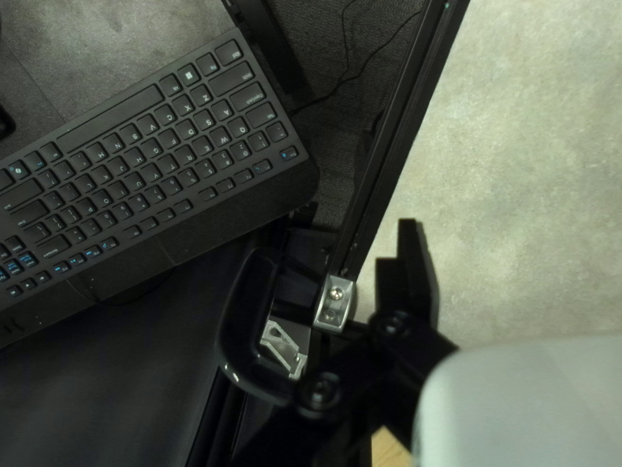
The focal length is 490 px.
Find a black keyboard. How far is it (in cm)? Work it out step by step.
Pixel: (188, 138)
Edge pixels: (62, 126), (127, 247)
Size in pixels = √((127 - 62)² + (247 - 126)²) = 137 px
True size ≈ 12.6 cm
Distance from the camera = focal length × true size / size in pixels = 490 × 12.6 / 137 = 45.1 cm
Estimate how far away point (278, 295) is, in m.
0.427
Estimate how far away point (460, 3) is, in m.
0.249
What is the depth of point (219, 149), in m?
0.444
